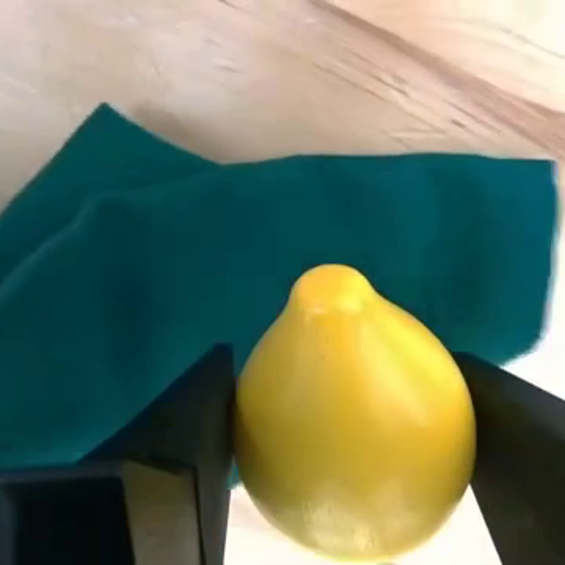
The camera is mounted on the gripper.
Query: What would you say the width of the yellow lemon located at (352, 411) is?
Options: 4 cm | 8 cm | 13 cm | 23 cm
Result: 4 cm
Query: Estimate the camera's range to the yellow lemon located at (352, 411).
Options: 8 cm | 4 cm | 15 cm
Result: 8 cm
